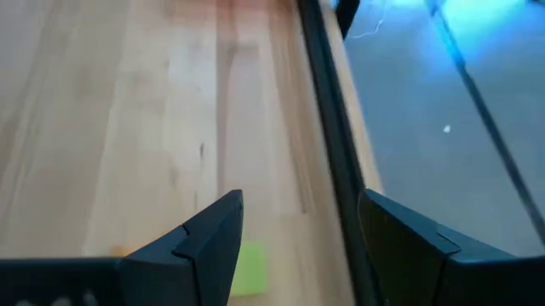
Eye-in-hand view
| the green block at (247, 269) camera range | 16.9 centimeters |
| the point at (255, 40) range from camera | 29.4 centimeters |
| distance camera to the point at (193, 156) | 22.5 centimeters |
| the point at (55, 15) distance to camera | 26.2 centimeters |
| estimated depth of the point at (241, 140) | 23.9 centimeters |
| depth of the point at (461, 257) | 5.7 centimeters |
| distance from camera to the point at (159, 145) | 22.4 centimeters |
